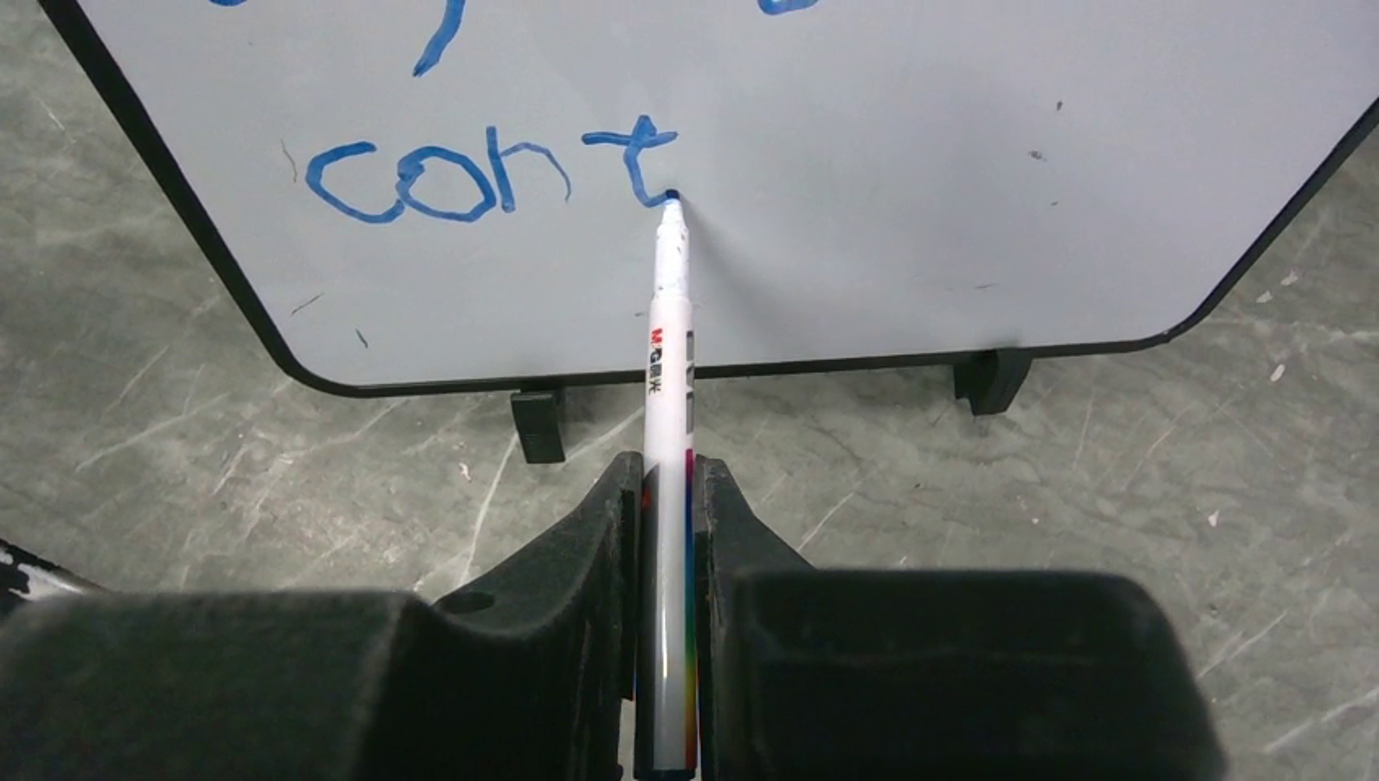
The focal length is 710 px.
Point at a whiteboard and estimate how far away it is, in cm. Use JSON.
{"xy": [979, 174], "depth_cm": 17.9}
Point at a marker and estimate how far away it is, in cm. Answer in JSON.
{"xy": [667, 366], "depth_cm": 13.5}
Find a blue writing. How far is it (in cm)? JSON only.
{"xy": [644, 139], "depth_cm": 16.1}
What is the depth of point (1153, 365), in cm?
28.2
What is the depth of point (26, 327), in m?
0.229
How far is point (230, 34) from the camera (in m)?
0.135
